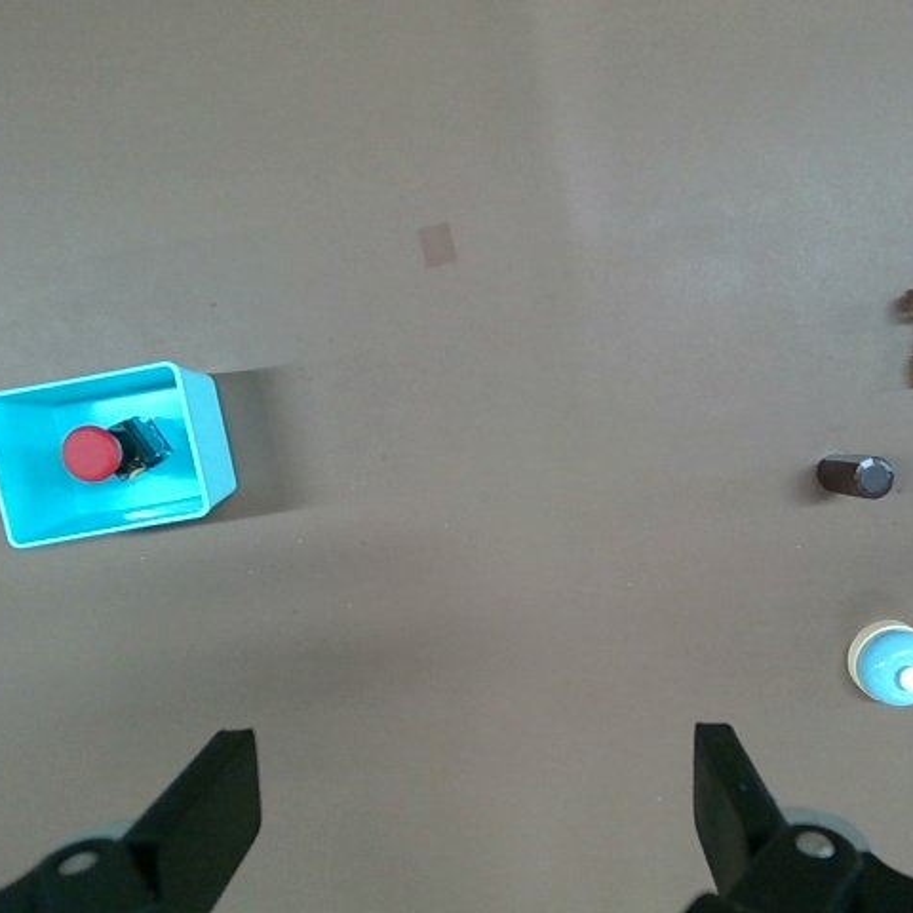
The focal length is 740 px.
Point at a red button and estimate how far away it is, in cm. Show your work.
Position in the image: (92, 455)
Opposite edges: (61, 453), (122, 453)
Apparent size = 122 − 61 = 61 px
True size ≈ 4.1 cm
Distance from the camera = focal length × true size ÷ apparent size = 740 × 4.1 ÷ 61 = 49.7 cm
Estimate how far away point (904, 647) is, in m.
0.553
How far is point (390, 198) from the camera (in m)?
0.548
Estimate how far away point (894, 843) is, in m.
0.603
